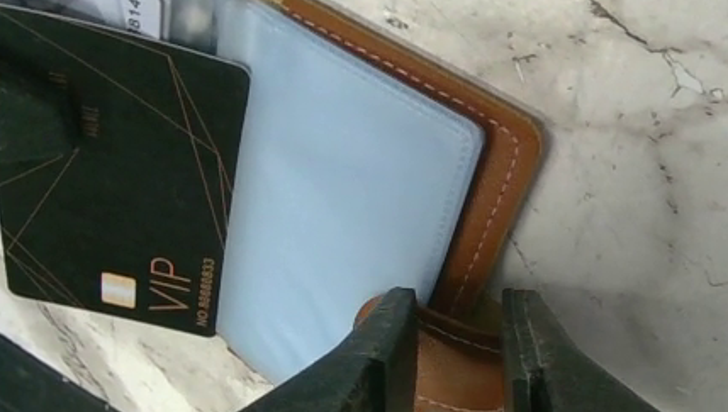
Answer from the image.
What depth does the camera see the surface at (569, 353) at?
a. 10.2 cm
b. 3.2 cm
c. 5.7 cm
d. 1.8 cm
a
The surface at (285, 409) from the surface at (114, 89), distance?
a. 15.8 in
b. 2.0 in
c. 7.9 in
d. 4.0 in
d
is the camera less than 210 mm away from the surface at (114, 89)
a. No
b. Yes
b
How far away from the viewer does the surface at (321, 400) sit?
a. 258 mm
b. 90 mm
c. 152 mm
b
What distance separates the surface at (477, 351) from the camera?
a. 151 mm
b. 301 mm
a
